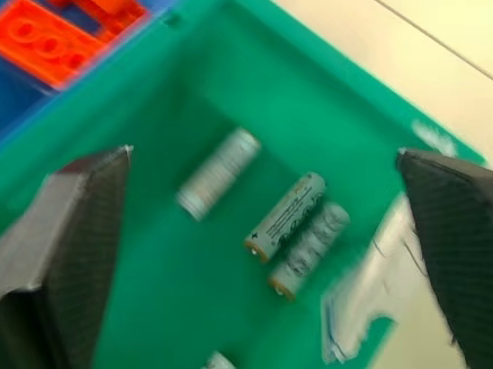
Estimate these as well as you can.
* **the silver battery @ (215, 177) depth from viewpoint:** 0.21 m
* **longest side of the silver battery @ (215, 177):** 0.05 m
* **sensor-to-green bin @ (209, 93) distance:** 0.22 m
